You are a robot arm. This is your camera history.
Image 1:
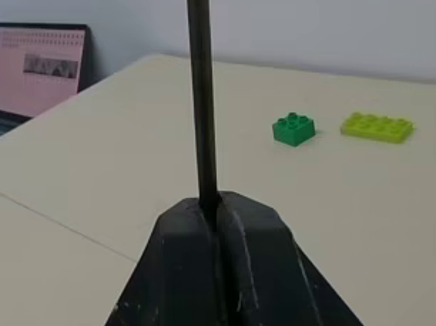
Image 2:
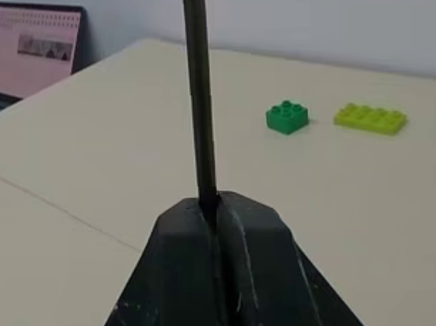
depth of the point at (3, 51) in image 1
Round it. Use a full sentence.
Relative to the camera, the point at (3, 51) in image 1 sits at a depth of 114 cm.

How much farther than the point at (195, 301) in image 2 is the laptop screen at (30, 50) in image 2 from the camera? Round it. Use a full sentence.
The camera's distance to the laptop screen at (30, 50) in image 2 is greater than its distance to the point at (195, 301) in image 2 by 100 cm.

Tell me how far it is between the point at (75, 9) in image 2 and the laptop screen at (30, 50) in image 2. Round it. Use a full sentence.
The straight-line distance between the point at (75, 9) in image 2 and the laptop screen at (30, 50) in image 2 is 14 cm.

